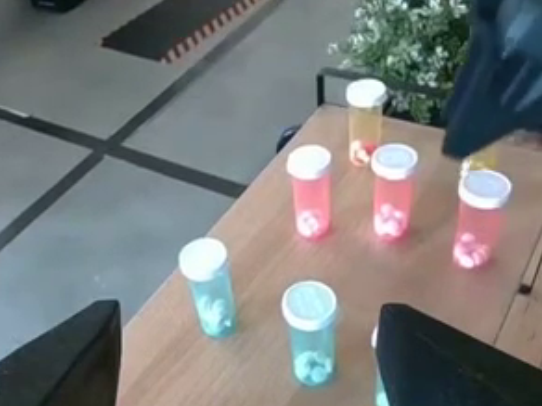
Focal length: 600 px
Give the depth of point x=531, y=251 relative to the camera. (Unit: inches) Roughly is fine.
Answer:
15 in
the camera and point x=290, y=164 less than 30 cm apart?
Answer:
no
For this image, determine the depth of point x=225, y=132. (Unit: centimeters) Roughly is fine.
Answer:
223 cm
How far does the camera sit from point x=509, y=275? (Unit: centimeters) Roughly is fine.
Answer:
37 cm
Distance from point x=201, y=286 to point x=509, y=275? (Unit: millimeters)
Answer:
184 mm
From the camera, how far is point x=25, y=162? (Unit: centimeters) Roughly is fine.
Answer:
220 cm
